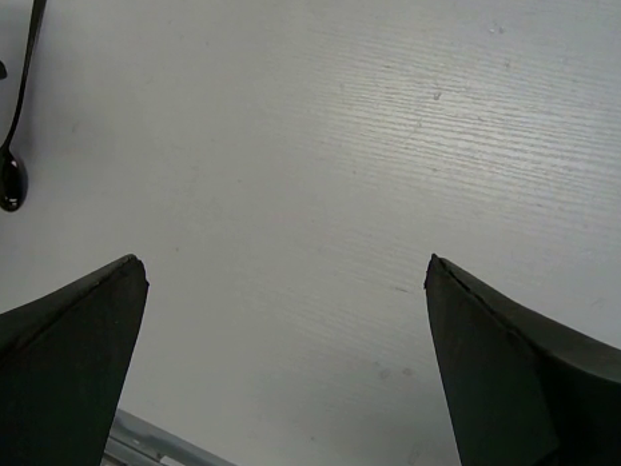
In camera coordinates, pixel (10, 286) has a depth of 456 millimeters.
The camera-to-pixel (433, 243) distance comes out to 337 millimeters.
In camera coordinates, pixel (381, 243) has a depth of 348 millimeters.
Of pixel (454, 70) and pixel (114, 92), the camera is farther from pixel (114, 92).
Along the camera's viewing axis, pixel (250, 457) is 377 millimeters out.
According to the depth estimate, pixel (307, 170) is 366 millimeters from the camera.
